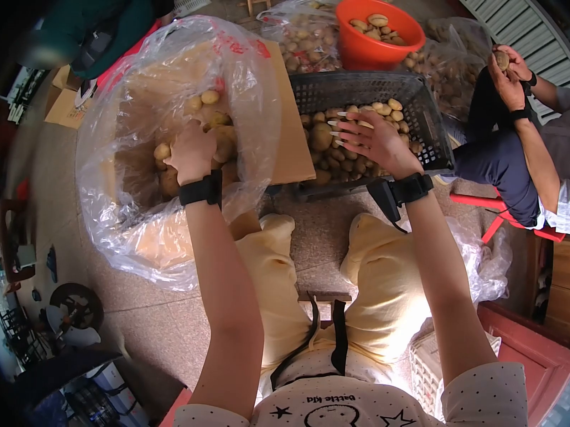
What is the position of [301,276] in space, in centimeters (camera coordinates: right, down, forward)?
(6.1, 23.1, 78.7)

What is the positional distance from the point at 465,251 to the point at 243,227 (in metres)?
0.696

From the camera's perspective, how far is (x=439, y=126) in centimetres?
50.3

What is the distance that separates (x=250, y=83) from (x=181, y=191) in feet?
0.695

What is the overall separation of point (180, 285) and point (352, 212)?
0.619 meters

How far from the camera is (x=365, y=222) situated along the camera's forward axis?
0.589 m

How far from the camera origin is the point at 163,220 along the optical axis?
34.2 cm

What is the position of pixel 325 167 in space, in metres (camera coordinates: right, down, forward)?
(0.137, -0.158, 0.736)

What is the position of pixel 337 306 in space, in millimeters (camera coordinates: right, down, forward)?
(135, 240, 521)

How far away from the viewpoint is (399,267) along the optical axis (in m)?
0.309

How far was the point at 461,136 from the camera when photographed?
679 millimetres

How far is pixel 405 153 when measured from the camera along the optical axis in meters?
0.267

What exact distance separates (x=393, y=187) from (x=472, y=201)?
0.860 metres

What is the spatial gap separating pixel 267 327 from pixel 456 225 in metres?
0.737

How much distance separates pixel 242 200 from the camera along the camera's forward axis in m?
0.341

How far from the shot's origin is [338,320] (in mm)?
461

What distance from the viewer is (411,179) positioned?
0.269 meters
